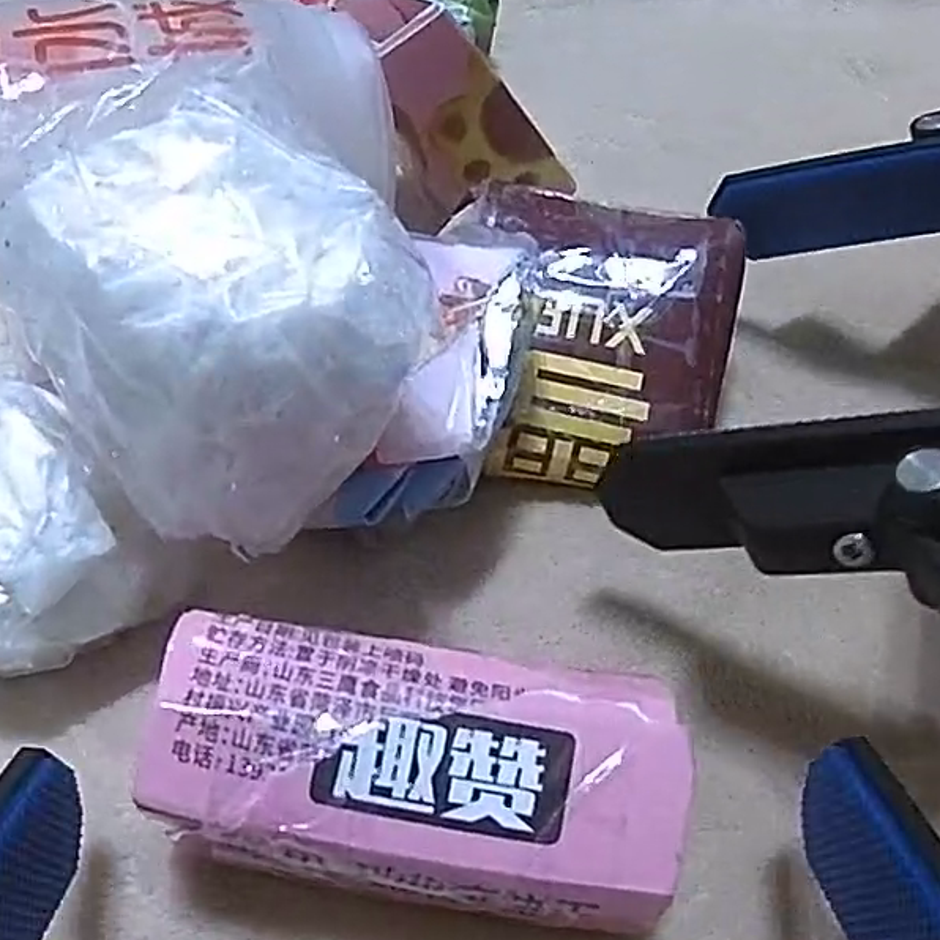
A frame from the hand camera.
Q: Looking from the camera, should the label 'the pink snack wrapper is on the right of the dark red packet at pixel (639, 297)' be rejected?
A: yes
Q: If the frame stays fixed, which way must the picture move to put the dark red packet at pixel (639, 297) in the centre, right or left?
A: left
Q: By the rule that equal-sized things look smaller with distance, which of two equal-sized objects at these positions would seem largest, the dark red packet at pixel (639, 297) or the pink snack wrapper?
A: the pink snack wrapper
